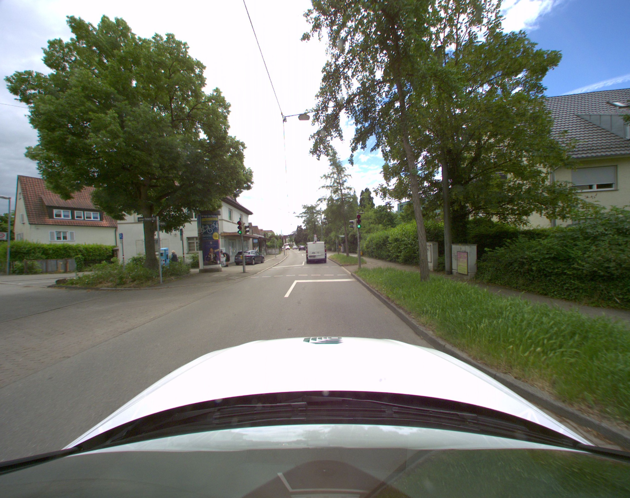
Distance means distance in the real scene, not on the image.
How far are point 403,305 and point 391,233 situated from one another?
12.5m

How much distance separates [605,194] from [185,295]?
2148cm

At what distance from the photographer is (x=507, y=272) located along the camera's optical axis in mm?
7760

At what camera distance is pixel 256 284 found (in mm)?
10147

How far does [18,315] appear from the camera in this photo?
6400 millimetres

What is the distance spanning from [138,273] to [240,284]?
4.98m

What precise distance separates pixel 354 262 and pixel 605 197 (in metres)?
14.5

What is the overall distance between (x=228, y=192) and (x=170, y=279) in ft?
16.8

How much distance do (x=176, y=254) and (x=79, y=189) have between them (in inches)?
334

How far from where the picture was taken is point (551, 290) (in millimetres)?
6275

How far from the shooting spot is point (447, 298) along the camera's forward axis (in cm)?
458

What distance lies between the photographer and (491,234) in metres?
11.8

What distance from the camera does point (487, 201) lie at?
8868 mm

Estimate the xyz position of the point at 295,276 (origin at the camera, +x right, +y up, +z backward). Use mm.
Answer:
(-1205, -1467, -12058)

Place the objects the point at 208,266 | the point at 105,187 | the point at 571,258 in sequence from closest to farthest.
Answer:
the point at 571,258 → the point at 105,187 → the point at 208,266

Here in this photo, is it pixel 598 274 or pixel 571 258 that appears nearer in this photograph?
pixel 598 274

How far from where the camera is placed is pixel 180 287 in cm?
1010

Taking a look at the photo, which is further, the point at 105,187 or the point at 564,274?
the point at 105,187

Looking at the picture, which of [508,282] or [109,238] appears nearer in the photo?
[508,282]

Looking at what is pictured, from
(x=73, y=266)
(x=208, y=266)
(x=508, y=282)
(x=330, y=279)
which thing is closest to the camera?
(x=508, y=282)

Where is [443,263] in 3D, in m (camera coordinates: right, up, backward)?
(6.10, -0.77, -11.61)

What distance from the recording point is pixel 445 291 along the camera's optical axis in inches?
197

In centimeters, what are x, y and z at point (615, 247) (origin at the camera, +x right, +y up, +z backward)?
(665, 0, -529)
